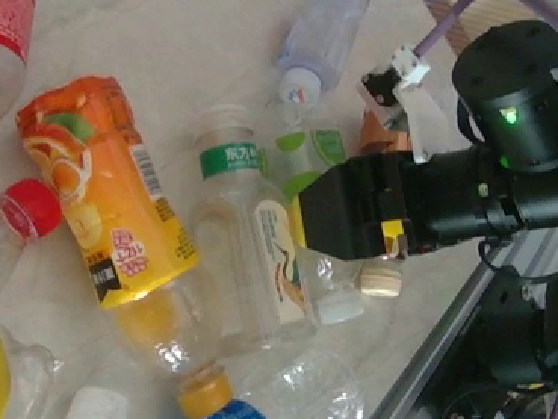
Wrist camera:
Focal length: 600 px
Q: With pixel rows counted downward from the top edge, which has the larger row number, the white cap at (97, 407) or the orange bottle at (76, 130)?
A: the white cap
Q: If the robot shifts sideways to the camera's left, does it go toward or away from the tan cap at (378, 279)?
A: away from
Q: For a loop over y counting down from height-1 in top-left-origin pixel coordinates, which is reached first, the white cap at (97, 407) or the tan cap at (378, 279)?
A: the white cap
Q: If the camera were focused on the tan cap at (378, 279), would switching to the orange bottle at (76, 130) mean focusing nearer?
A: yes
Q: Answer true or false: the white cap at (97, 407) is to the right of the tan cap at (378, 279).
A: false
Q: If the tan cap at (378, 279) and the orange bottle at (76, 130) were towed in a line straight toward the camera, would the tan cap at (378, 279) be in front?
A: no
